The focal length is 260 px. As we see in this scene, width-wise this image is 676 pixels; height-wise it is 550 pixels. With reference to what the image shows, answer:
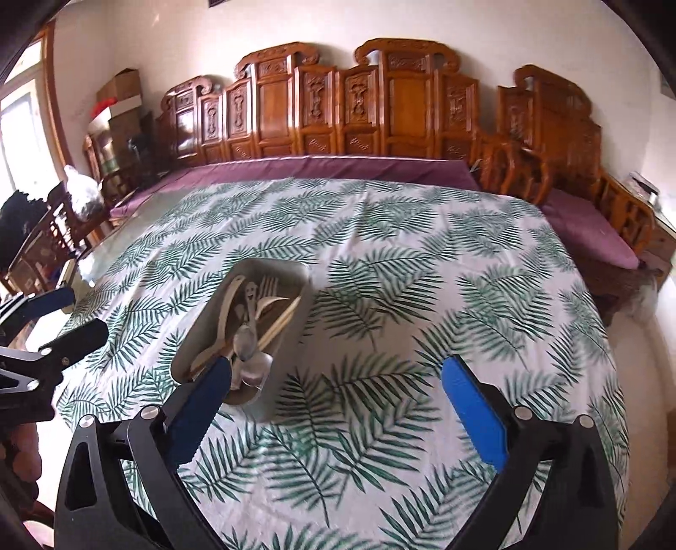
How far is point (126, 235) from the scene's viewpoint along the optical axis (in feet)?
2.017

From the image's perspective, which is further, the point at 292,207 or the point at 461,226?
the point at 292,207

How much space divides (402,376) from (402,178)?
859 millimetres

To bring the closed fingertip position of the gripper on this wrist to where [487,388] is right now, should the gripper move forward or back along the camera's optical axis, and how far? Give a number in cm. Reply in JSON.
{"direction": "back", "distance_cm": 4.5}

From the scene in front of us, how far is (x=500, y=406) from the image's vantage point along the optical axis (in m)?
0.072

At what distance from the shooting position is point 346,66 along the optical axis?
97.6cm

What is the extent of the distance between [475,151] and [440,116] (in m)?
0.237

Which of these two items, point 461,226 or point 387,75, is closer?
point 461,226

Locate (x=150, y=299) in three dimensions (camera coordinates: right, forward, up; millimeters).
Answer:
(-352, 400, -27)

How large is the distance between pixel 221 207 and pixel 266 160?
754 millimetres

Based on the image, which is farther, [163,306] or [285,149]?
[285,149]

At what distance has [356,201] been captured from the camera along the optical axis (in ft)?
1.900

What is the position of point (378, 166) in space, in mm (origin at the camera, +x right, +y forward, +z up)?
(180, 1029, 510)

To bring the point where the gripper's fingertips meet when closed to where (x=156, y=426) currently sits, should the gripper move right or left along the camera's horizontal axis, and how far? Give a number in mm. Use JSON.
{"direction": "left", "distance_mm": 61}

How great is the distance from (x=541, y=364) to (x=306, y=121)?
1388 mm

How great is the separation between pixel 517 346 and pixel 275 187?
681mm

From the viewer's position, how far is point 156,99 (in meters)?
1.215

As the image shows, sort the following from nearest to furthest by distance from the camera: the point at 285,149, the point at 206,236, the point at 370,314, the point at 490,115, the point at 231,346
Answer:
the point at 231,346, the point at 370,314, the point at 206,236, the point at 490,115, the point at 285,149

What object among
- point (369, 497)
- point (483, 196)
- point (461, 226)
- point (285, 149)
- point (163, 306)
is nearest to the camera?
point (369, 497)

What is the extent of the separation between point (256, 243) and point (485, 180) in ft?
2.920

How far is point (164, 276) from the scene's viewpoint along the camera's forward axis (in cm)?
44.4

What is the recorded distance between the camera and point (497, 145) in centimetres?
68.1

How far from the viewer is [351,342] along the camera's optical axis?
12.57 inches

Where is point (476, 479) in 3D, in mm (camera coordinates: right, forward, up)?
(142, 180, -197)

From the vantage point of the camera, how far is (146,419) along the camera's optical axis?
0.202ft

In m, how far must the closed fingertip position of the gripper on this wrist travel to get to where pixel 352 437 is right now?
0.160

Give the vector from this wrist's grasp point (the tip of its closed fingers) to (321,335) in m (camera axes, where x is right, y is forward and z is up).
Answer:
(-0.021, 0.201, -0.028)
